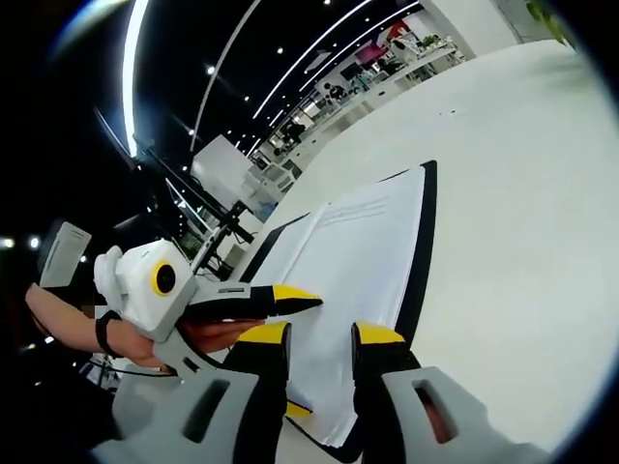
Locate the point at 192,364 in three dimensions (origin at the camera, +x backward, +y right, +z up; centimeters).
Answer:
(-11.1, -9.4, -9.7)

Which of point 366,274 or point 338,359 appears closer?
point 338,359

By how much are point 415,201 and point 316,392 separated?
0.665 ft

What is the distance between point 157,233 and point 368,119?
1.82 meters

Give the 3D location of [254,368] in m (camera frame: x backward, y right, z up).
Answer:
(-0.060, -0.022, -0.048)

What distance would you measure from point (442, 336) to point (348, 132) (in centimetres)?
91.3

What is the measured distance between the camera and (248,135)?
16.219ft

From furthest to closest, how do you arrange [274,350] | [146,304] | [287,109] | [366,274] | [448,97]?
[287,109], [448,97], [366,274], [146,304], [274,350]

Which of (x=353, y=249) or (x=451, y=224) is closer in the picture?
(x=451, y=224)

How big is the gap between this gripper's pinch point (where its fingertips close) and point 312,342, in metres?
0.05

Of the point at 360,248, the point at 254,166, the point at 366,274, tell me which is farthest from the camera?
the point at 254,166

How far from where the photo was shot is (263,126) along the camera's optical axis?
4964mm

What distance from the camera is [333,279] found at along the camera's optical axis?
213 mm

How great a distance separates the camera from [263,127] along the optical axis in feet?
16.31

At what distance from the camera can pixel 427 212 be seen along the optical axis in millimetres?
182

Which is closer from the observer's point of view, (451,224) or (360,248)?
(451,224)

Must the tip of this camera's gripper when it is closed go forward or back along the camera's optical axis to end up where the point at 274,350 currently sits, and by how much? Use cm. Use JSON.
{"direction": "back", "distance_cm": 5.0}

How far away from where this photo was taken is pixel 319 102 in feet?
15.85

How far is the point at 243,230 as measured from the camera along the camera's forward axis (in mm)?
787

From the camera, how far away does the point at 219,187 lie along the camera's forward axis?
13.634 ft

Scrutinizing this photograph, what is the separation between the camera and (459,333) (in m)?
0.09

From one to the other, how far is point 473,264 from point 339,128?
10.050 ft

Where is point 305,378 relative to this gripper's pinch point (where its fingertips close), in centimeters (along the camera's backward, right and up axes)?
(-1.3, -1.4, -5.5)

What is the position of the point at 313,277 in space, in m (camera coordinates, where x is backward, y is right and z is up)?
(-0.242, -0.004, -0.050)

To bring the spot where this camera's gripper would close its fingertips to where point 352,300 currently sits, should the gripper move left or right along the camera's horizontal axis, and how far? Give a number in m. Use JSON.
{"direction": "right", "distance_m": 0.027}

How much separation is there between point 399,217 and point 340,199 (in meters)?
0.16

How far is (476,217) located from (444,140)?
0.17 metres
